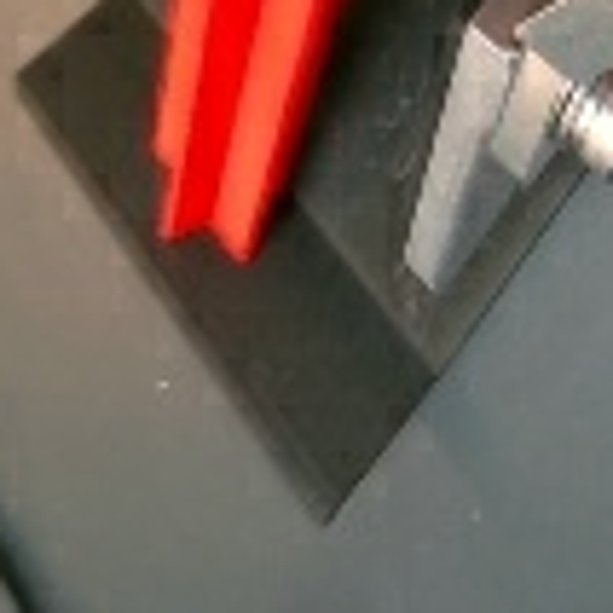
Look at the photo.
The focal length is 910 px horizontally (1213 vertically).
Q1. Estimate the camera's range to the point at <43, 534>.
A1. about 12 in

Q2. Tell me how far into the scene the point at <124, 569> sits, measured from the camera.
A2. about 11 in

Q3. Could you estimate how far the point at <500, 598> is from the camera?
A3. about 10 in

Q4. depth from camera for the point at <106, 199>
A4. about 9 in

Q5. Depth to the point at <563, 419>, please.
A5. about 9 in

Q6. For this image, determine the depth of the point at <413, 20>.
A6. about 9 in

